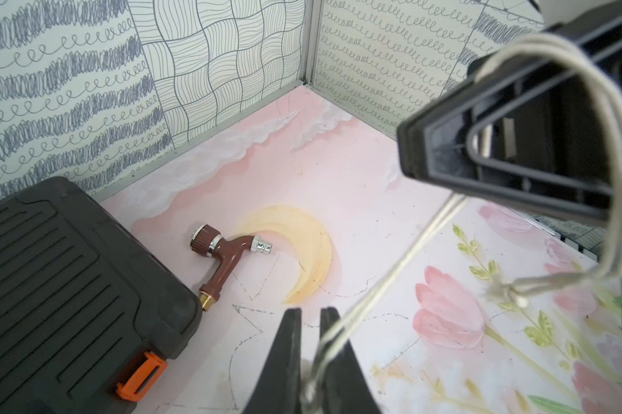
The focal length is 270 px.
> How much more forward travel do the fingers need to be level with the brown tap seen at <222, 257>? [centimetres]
21.8 cm.
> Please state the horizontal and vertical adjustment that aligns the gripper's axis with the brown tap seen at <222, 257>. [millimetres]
121 mm left, then 177 mm down.
